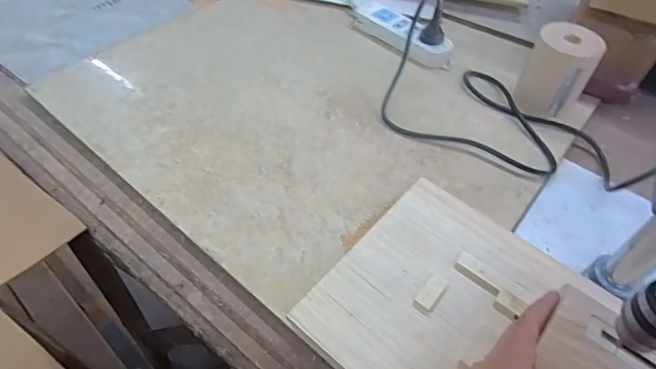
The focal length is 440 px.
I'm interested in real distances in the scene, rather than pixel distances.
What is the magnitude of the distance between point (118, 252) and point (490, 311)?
1.265 ft

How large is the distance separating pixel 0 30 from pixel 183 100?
369 millimetres

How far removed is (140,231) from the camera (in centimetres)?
47.1

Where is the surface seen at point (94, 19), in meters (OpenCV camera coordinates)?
(-0.384, -0.272, 0.717)

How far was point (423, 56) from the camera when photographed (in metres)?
0.647

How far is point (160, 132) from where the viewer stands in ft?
1.764

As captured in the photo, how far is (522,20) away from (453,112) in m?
0.279

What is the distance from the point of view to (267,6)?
2.435 feet

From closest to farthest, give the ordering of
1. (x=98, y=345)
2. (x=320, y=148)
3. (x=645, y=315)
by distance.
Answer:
1. (x=645, y=315)
2. (x=320, y=148)
3. (x=98, y=345)

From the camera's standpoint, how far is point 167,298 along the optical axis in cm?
45.1

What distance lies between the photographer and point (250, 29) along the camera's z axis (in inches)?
27.53

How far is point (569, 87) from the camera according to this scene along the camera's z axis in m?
0.557

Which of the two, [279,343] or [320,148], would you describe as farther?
[320,148]

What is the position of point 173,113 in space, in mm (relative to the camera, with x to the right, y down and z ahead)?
(-198, -91, 560)

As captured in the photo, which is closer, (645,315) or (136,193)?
(645,315)

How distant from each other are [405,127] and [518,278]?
244mm

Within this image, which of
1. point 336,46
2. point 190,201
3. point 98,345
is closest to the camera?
point 190,201

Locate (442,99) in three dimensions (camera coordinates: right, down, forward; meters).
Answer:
(0.161, -0.119, 0.608)

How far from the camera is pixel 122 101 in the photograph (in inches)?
22.20

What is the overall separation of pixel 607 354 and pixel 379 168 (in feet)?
0.987

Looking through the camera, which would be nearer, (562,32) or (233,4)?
(562,32)

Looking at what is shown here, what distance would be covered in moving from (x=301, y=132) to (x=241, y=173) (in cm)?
9.5

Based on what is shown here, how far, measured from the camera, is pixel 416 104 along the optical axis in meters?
0.597
